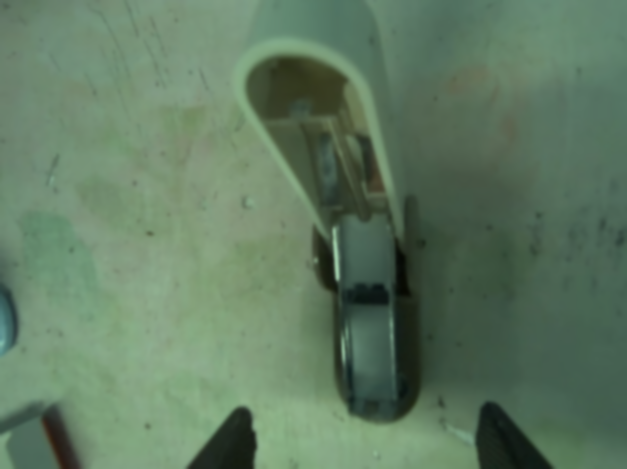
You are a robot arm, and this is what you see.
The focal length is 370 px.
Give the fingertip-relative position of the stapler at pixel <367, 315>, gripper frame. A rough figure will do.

Right 3 mm, up 17 mm, forward 19 mm.

